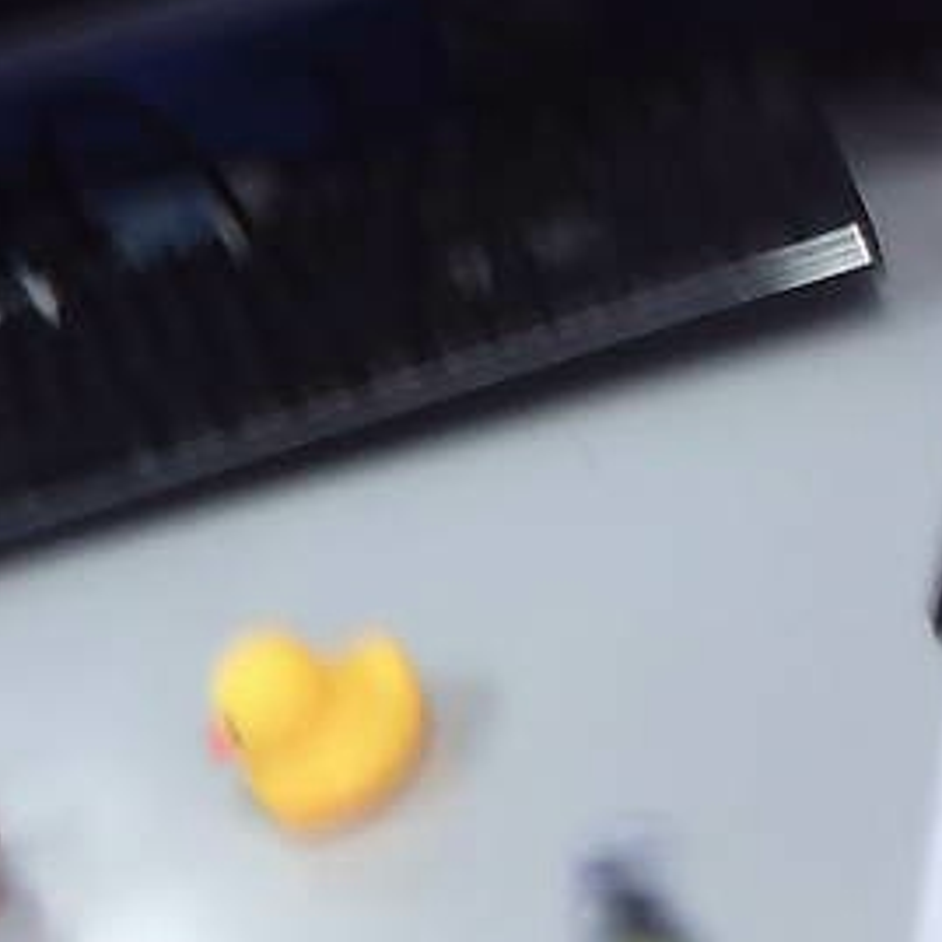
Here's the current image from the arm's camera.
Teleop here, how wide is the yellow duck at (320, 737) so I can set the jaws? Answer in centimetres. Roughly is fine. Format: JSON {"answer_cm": 5}
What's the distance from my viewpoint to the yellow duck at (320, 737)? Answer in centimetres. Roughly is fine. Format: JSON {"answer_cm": 38}
